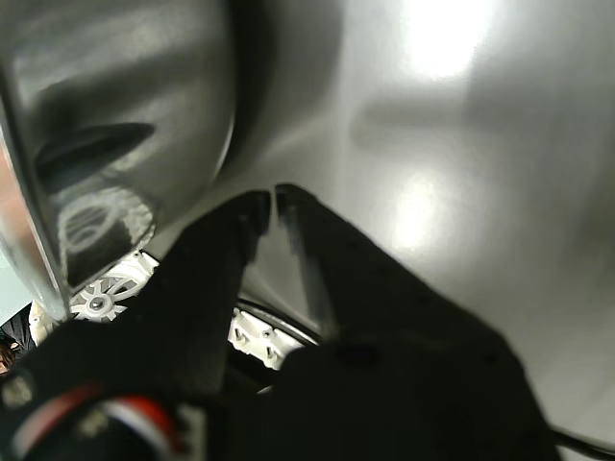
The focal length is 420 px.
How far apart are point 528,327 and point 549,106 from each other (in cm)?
8.5

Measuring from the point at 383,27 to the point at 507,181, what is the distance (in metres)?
0.061

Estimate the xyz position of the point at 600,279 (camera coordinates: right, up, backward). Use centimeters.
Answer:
(10.2, -1.6, -10.6)

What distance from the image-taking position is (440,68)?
0.108 m

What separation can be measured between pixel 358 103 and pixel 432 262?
0.064 meters

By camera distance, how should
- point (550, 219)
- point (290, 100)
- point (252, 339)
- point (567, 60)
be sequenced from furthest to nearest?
point (252, 339) > point (290, 100) > point (550, 219) > point (567, 60)

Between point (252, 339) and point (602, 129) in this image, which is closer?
point (602, 129)

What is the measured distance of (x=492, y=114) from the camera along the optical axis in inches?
4.18

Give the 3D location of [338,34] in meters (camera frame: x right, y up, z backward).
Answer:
(0.013, 0.065, -0.121)

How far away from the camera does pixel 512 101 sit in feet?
0.328

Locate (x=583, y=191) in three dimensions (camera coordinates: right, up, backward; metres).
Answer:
(0.086, 0.012, -0.098)

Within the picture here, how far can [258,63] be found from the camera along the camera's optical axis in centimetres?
14.7

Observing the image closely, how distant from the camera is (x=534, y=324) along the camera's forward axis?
132 mm

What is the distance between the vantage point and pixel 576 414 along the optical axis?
5.38 inches

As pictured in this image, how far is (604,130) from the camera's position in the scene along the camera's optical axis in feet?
0.277

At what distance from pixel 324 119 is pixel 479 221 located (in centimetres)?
6.5

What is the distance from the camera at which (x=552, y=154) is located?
0.327 ft

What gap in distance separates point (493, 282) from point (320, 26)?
0.108 m

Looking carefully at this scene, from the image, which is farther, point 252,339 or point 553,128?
point 252,339

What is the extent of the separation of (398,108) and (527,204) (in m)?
0.052

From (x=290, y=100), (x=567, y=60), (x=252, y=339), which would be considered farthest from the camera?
(x=252, y=339)

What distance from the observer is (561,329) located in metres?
0.125

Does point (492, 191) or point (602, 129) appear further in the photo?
point (492, 191)
